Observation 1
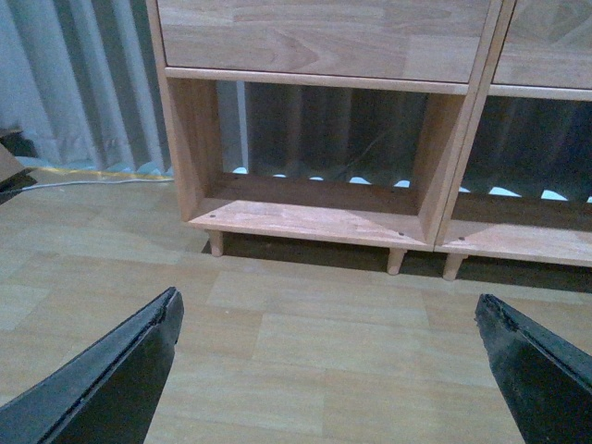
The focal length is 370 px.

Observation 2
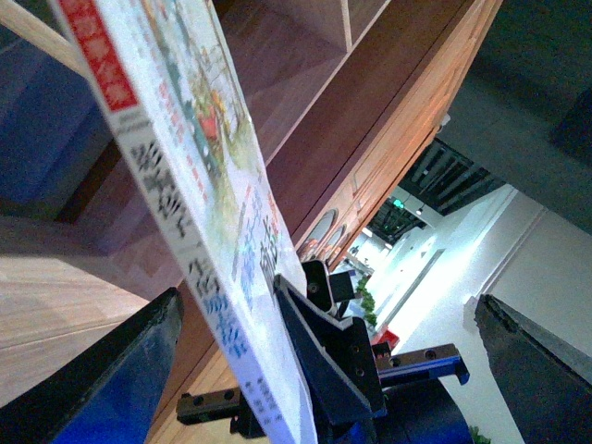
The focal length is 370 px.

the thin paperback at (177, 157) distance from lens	9.0 centimeters
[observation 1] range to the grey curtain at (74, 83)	109.2 centimeters
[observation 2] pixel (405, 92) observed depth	90.3 centimeters
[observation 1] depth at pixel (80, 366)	7.0 centimeters
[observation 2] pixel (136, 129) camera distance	8.1 centimeters
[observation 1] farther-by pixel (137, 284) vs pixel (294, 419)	26.3 centimeters
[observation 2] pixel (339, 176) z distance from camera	91.0 centimeters
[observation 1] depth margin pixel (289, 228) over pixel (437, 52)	25.4 centimeters
